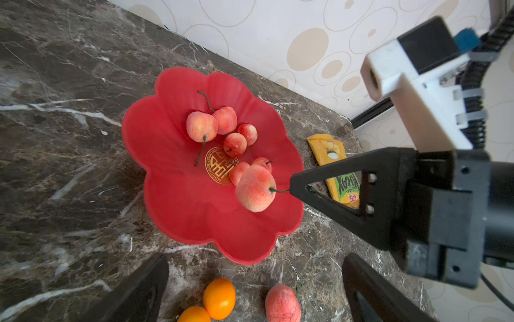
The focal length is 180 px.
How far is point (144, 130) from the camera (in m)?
0.191
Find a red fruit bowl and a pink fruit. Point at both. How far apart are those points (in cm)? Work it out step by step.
Red fruit bowl: at (197, 211), depth ≈ 21.5 cm
Pink fruit: at (282, 306), depth ≈ 20.8 cm
Difference across the image ≈ 14.3 cm
Depth difference = 21.5 - 20.8 = 0.7 cm
Total distance = √(difference across the image² + depth difference²) = √(14.3² + 0.7²) = 14.3 cm
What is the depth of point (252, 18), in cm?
36.3
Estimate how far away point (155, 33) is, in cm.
30.8
